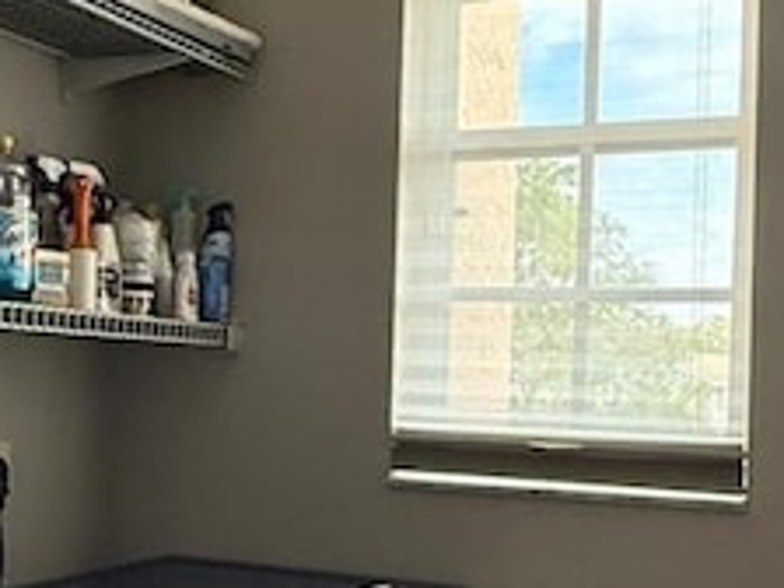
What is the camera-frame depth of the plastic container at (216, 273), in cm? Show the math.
Edge pixels: (217, 201), (217, 326)
Actual size across the view ≈ 22.3 cm
Apparent size = 326 - 201 = 125 px
Focal length ≈ 1230 px
Distance = focal length × actual size / apparent size = 1230 × 22.3 / 125 = 219.4 cm
